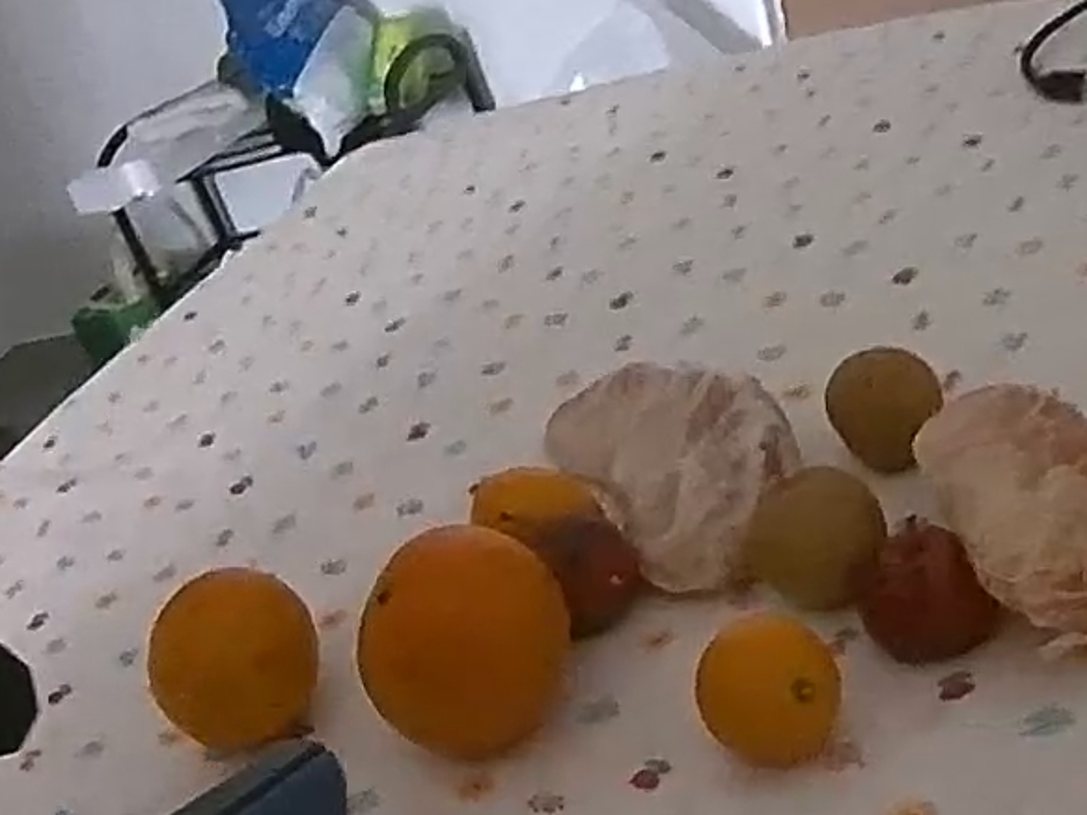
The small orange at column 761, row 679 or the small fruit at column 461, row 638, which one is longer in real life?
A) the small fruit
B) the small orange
A)

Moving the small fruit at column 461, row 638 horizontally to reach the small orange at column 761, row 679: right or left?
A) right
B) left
A)

